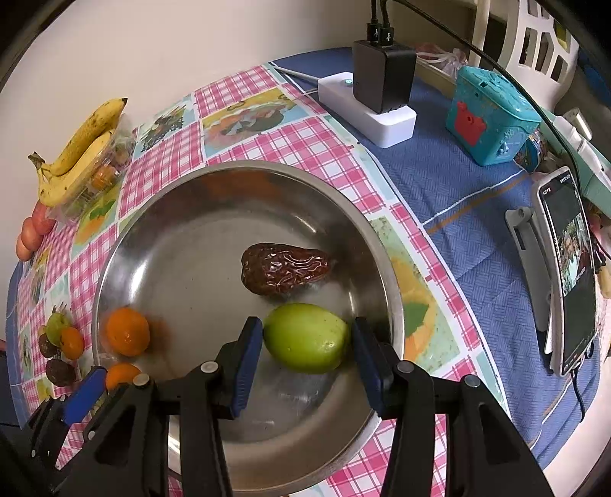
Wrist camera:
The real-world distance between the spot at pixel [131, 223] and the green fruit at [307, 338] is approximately 17.5 centimeters.
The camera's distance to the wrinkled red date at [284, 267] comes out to 13.6 centimeters.
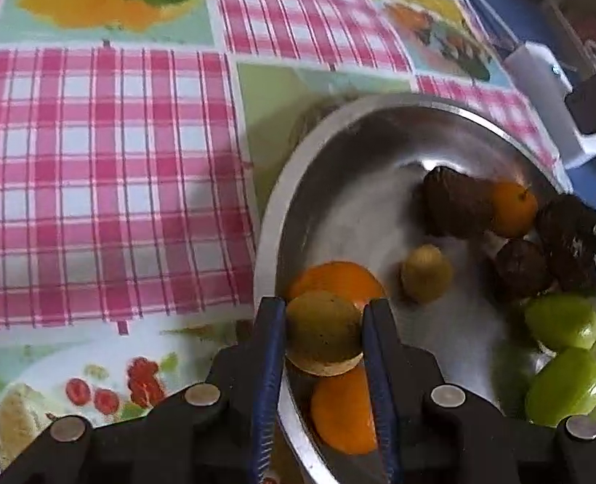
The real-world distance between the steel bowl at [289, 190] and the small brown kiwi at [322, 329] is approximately 6.3 centimeters.
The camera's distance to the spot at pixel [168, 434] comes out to 6.7 centimeters.
